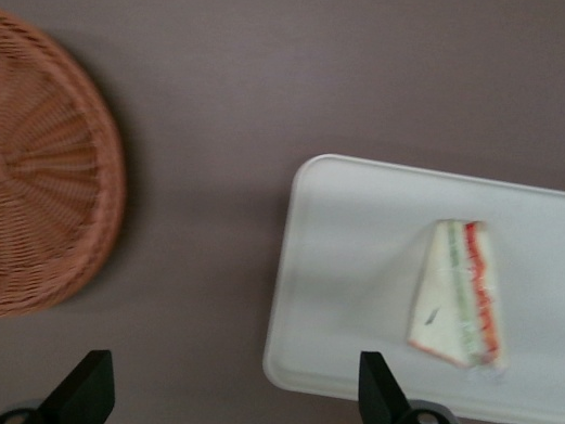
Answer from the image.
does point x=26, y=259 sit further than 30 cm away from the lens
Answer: Yes
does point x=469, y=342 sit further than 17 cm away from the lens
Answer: Yes
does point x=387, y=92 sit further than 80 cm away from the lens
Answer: No
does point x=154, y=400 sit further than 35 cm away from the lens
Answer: Yes
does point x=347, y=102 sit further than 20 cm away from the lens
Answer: Yes
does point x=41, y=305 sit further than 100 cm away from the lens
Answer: No
